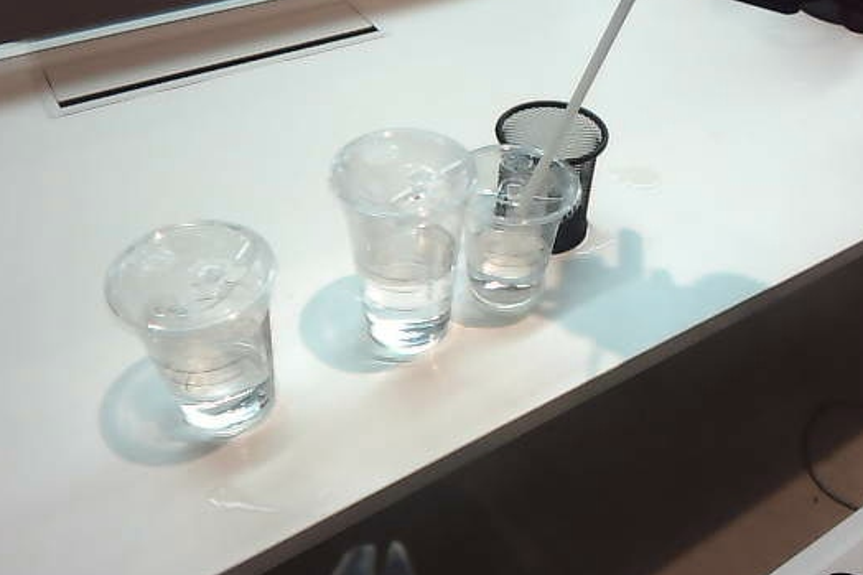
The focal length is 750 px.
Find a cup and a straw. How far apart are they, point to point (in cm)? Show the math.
Cup: pixel (191, 285), depth ~ 44.1 cm
Straw: pixel (564, 129), depth ~ 49.8 cm
Difference across the image ~ 25.1 cm
Depth difference = 49.8 - 44.1 = 5.7 cm
Total distance = sqrt(difference across the image**2 + depth difference**2) = sqrt(25.1**2 + 5.7**2) = 25.7 cm
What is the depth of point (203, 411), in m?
0.487
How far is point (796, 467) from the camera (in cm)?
134.6
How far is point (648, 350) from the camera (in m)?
0.575
